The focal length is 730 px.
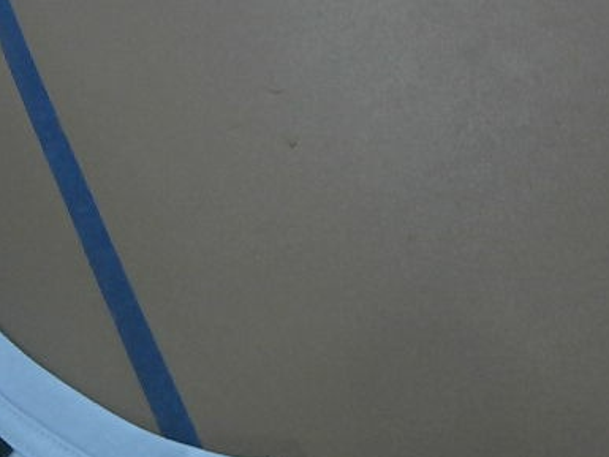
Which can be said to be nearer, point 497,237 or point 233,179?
point 497,237

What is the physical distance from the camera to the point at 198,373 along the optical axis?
0.732 feet

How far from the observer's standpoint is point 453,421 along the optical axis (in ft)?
0.677

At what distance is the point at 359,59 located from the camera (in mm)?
251

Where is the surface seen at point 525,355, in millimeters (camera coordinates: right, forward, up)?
(61, 209, -35)

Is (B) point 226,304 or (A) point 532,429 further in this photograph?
(B) point 226,304

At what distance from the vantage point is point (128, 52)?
26.9cm

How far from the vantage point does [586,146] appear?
0.747 ft

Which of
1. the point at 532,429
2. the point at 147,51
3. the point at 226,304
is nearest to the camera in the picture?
the point at 532,429

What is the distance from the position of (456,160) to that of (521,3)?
0.058 metres

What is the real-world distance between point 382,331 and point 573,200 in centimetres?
6.7

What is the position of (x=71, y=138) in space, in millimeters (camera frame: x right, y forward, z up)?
(-85, 261, 33)

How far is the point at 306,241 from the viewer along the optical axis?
232mm

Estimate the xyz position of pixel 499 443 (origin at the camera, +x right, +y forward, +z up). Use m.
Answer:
(0.052, 0.202, -0.058)

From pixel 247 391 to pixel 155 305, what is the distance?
42 mm

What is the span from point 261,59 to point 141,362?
11.3 cm

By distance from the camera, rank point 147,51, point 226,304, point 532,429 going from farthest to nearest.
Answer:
1. point 147,51
2. point 226,304
3. point 532,429

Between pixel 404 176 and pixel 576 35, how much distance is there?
0.070m

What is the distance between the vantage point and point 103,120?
26.1cm

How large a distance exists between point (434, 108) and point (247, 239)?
0.239ft

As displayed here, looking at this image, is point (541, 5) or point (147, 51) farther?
point (147, 51)

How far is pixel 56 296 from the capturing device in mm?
240

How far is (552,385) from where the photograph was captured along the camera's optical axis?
0.674 feet
